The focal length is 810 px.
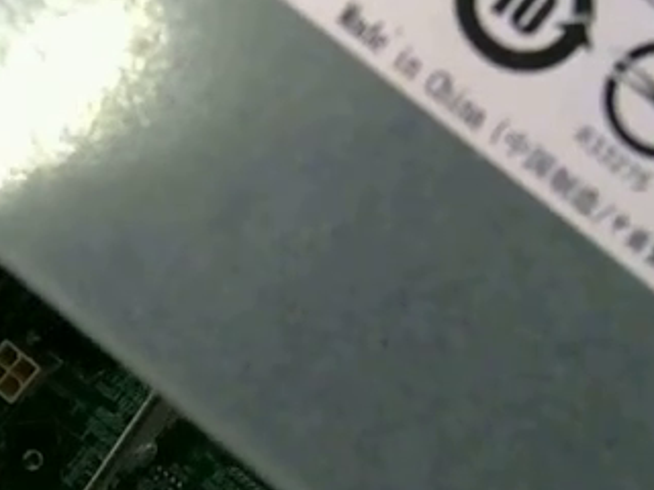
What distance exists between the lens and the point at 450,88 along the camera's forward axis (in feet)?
0.131

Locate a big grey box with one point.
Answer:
[342, 284]

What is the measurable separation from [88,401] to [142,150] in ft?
0.499

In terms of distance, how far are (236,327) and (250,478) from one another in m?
0.149

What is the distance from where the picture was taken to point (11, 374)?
16.7 centimetres

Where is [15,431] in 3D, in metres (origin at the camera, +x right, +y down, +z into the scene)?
(-0.069, 0.042, 0.178)

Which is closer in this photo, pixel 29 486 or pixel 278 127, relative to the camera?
pixel 278 127

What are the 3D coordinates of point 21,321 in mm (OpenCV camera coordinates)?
(-68, 17, 178)

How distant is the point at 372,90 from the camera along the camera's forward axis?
40 millimetres

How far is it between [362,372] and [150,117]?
1.6cm

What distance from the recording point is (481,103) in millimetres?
40

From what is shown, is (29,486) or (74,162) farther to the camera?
(29,486)

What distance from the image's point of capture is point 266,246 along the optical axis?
0.039 metres

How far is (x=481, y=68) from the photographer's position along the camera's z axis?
0.040 meters

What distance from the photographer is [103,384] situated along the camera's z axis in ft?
0.589

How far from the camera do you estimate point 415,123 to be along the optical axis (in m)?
0.040
